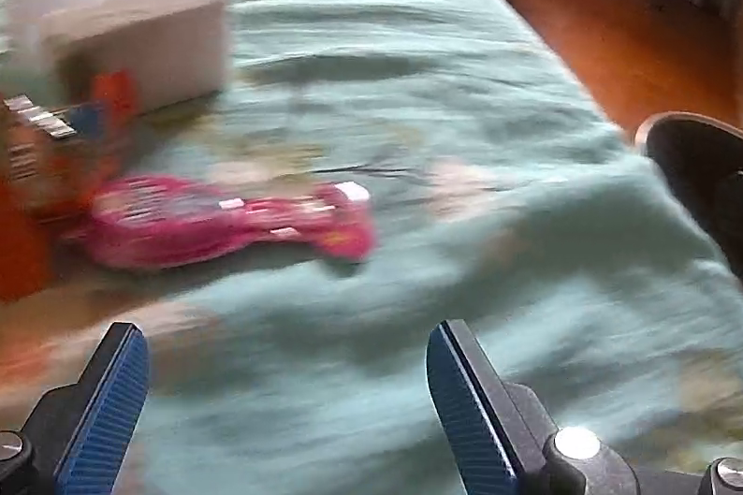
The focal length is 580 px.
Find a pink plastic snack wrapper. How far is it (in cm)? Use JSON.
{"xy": [224, 224], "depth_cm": 19.9}
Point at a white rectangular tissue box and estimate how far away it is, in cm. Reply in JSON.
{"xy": [139, 41], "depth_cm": 23.4}
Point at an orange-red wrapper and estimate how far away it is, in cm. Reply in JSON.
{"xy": [36, 200], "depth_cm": 18.8}
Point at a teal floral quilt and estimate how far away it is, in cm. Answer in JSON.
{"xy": [467, 144], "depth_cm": 25.6}
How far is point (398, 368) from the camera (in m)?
0.173
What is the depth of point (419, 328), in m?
0.184
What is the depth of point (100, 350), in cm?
9.9
